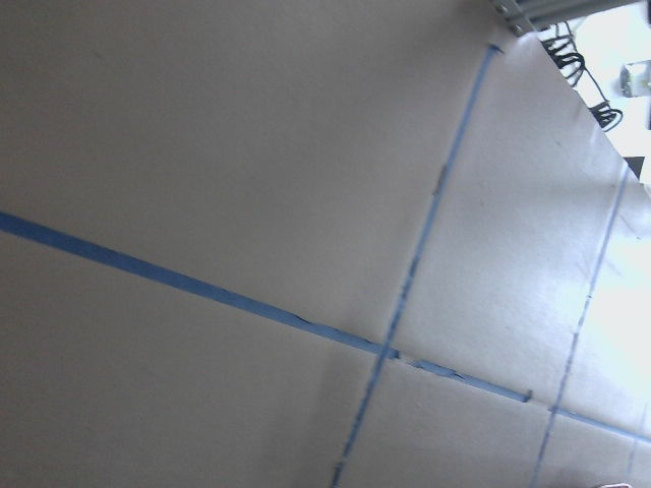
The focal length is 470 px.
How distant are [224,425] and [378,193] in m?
0.221

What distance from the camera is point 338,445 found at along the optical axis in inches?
15.73

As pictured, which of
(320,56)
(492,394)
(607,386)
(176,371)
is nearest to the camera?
(176,371)

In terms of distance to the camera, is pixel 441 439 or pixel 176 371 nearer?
pixel 176 371

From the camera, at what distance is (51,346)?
271 millimetres

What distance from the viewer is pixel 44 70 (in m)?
0.260

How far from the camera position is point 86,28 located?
0.271 meters

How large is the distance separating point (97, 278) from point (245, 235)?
0.328ft

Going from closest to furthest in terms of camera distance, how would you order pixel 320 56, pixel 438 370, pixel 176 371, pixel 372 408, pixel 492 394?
pixel 176 371 < pixel 320 56 < pixel 372 408 < pixel 438 370 < pixel 492 394

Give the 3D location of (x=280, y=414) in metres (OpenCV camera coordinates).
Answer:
(-0.035, 0.129, 0.364)

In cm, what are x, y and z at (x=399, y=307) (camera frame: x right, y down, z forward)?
(6.6, 5.5, 43.0)

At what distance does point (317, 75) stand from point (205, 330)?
20.7cm

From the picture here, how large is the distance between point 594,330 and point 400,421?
369 mm

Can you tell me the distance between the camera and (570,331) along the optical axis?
61.2 cm

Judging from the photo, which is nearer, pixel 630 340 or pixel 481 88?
pixel 481 88

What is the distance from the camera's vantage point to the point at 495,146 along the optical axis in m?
0.494

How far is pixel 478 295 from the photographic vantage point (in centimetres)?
49.5

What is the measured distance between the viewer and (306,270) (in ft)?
1.210

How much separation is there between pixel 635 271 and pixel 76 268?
2.455 ft

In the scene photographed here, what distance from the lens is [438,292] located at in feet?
1.506

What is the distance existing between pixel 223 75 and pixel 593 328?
0.591m

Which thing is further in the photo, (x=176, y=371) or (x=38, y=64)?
(x=176, y=371)

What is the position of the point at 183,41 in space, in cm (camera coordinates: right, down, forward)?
(-9.1, -13.2, 30.3)
